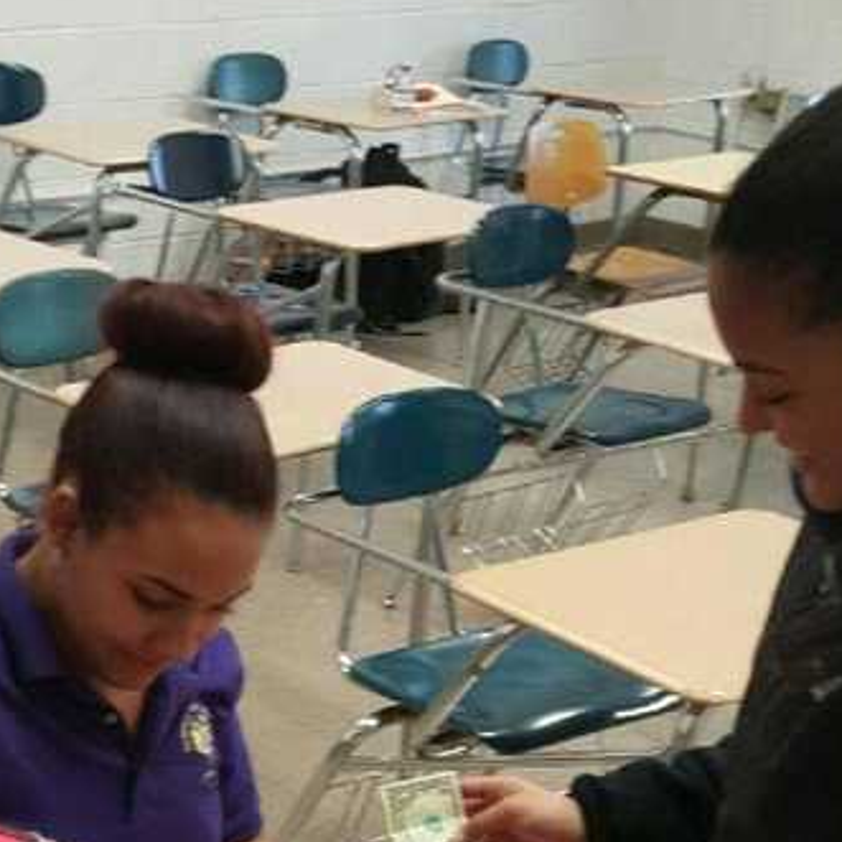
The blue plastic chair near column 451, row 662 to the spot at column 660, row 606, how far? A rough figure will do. Around 0.3 meters.
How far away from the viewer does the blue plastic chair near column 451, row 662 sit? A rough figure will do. It's about 3.1 meters away.
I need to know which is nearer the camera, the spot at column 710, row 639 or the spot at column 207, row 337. The spot at column 207, row 337 is closer.
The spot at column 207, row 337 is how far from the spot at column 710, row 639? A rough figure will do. Roughly 1.0 meters.
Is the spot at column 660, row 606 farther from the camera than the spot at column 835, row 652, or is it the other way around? The spot at column 660, row 606 is more distant.
